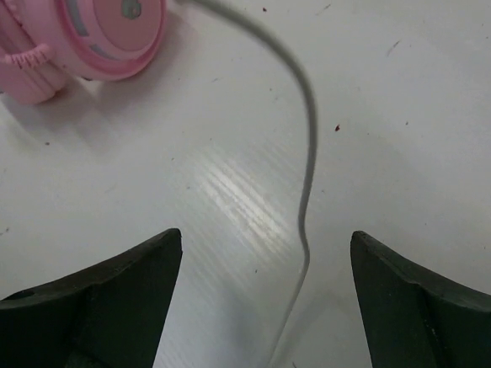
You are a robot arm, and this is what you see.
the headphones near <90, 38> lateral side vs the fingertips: left
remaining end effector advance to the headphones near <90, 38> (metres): 0.120
